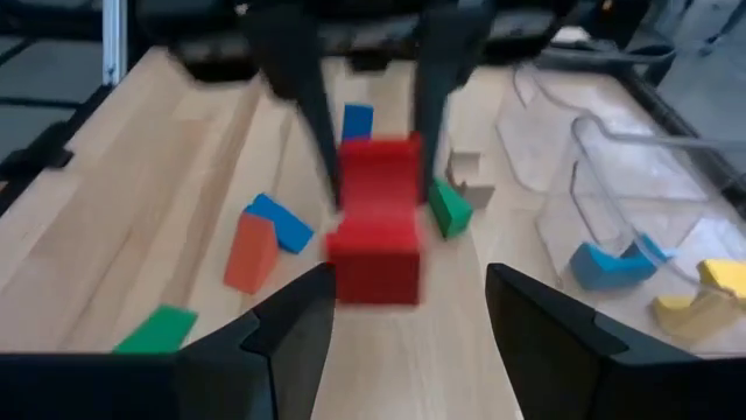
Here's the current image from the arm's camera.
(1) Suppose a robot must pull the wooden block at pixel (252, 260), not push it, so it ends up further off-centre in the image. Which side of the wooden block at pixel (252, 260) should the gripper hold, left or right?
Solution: left
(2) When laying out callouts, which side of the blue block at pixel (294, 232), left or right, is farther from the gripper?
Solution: left
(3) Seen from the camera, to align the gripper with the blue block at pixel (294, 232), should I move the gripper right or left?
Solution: left
